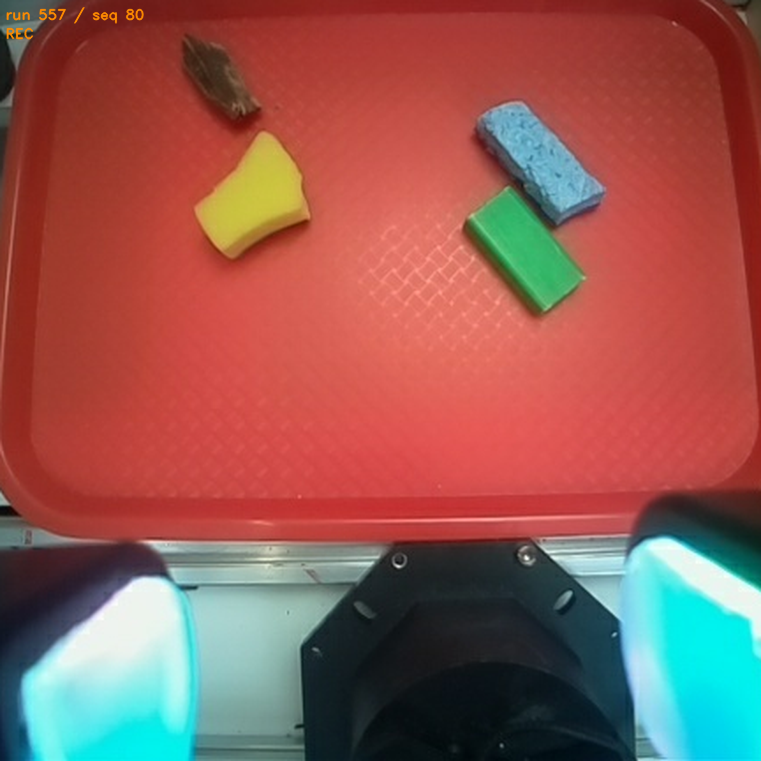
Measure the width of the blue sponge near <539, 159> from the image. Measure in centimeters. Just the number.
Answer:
3.2
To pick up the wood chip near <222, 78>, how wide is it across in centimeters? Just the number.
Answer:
2.4
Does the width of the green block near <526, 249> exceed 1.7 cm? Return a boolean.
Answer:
True
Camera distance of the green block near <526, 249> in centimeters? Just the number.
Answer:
29.5
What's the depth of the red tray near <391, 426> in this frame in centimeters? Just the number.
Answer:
29.4
